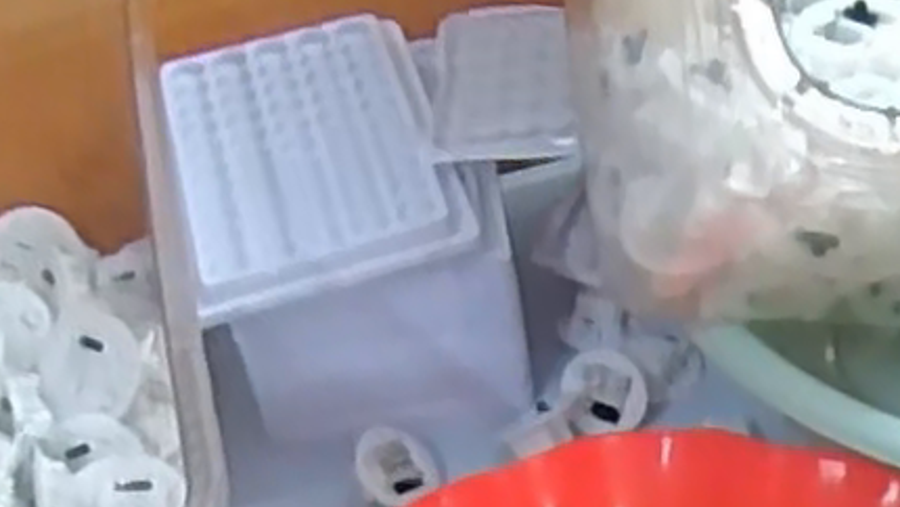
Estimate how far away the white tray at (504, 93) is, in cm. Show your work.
Edge pixels: (504, 6), (504, 160)
Real size ≈ 5.4 cm
Size in pixels = 160 - 6 = 154 px
Focal length ≈ 1430 px
Depth = focal length · real size / size in pixels = 1430 · 5.4 / 154 = 50.1 cm
